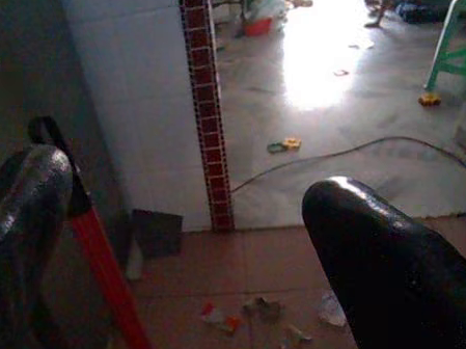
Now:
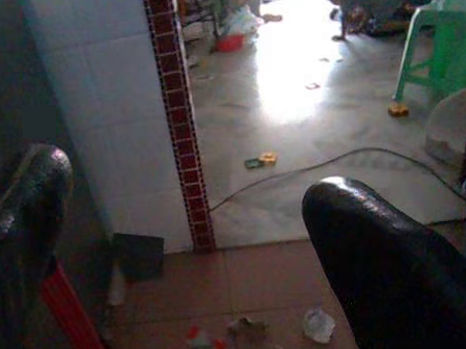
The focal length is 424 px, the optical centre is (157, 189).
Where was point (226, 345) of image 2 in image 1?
[241, 323]
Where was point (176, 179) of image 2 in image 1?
[199, 157]
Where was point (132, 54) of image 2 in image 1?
[161, 28]
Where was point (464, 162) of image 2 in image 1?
out of view
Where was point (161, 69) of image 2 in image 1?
[189, 44]
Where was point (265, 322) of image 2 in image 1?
[280, 303]
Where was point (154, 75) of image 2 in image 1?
[181, 50]
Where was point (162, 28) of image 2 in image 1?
[192, 2]
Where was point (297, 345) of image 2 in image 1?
[312, 326]
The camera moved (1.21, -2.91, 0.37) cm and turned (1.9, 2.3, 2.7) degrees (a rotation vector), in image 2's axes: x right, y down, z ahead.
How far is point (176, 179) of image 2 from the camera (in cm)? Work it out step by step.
Same point in image 1: (199, 157)
Lens distortion: small
Without the rotation = (199, 157) rotated by (-1.9, -2.3, -2.7) degrees = (181, 170)
Disparity in y = 170 − 179 = -9 px, too small to triangulate
Estimated depth ≈ 129.7 cm
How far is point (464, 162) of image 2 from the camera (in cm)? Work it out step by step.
Same point in image 1: out of view, so can't triangulate
Estimated depth ≈ 137.7 cm
